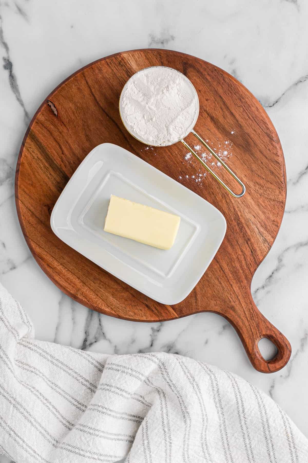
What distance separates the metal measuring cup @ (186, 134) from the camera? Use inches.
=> 18.8 inches
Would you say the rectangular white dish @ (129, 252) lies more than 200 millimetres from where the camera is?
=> yes
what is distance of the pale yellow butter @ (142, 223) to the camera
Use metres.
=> 0.485 metres
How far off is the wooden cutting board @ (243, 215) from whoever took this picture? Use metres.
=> 0.511 metres
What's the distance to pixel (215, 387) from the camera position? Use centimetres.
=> 50.6 centimetres
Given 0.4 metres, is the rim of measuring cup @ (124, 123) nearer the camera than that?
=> no
